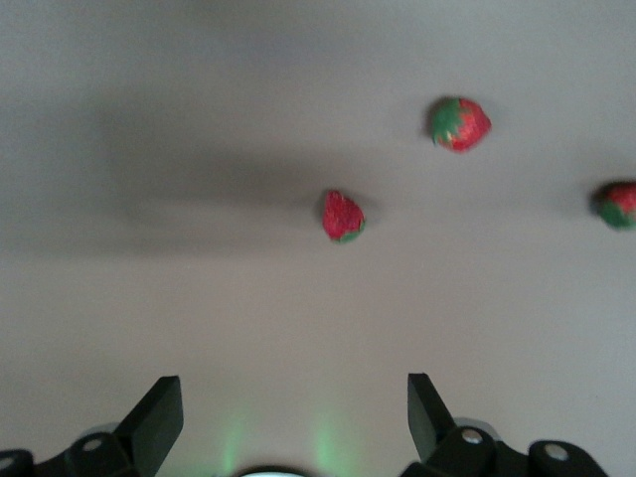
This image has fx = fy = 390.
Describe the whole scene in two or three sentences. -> Three red strawberries with green tops are spread out on a plain, pale surface, and the one on the right is cut off by the edge of the photo. Two black gripper fingers reach in from the bottom, with a faint green glow between them. Soft shadows fall across the upper left of the surface.
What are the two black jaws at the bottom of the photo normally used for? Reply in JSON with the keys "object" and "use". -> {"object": "gripper jaws", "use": "grasping and picking up objects"}
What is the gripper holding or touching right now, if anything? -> Nothing; it's empty.
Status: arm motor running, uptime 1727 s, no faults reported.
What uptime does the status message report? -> 1727 s
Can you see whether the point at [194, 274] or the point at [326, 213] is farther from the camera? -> The point at [194, 274]
